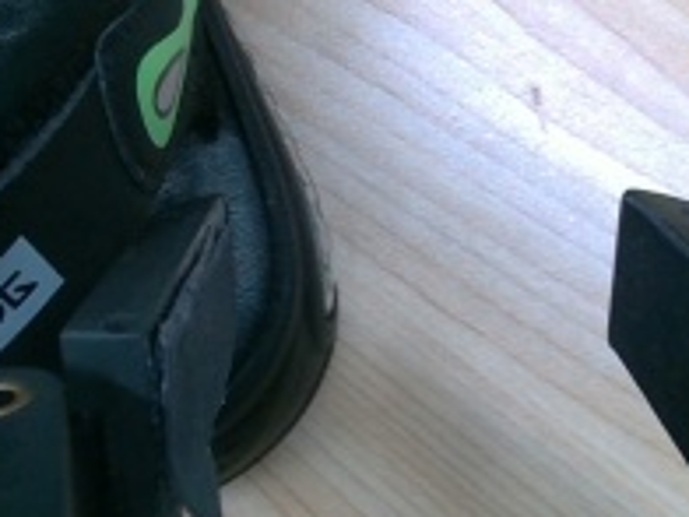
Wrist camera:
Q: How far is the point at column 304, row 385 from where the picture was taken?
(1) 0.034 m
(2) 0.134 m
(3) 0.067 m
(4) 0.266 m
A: 2
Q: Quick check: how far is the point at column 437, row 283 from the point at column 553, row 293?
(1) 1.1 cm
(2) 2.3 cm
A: 2
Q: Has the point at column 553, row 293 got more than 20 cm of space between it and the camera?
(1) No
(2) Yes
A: 1
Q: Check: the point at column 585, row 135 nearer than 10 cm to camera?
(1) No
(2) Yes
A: 1
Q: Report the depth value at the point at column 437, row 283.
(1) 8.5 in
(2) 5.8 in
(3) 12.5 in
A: 2
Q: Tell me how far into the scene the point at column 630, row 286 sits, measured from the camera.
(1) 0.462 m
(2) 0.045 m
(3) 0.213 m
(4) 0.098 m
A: 4
